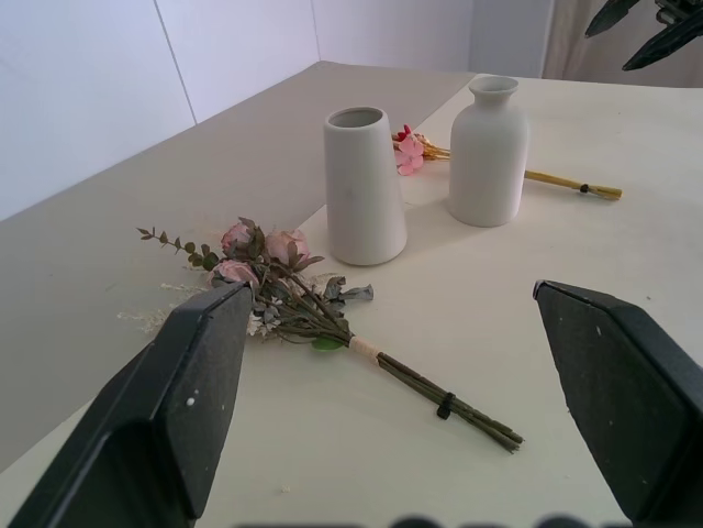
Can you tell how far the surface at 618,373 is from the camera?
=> Approximately 0.072 m
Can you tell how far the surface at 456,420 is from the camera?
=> Approximately 0.297 m
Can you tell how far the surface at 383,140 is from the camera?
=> Approximately 0.368 m
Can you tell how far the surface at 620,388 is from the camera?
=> Approximately 0.072 m
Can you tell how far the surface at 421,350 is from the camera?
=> Approximately 0.346 m
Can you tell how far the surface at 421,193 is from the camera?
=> Approximately 0.528 m
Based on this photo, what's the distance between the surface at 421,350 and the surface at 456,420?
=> Approximately 0.065 m
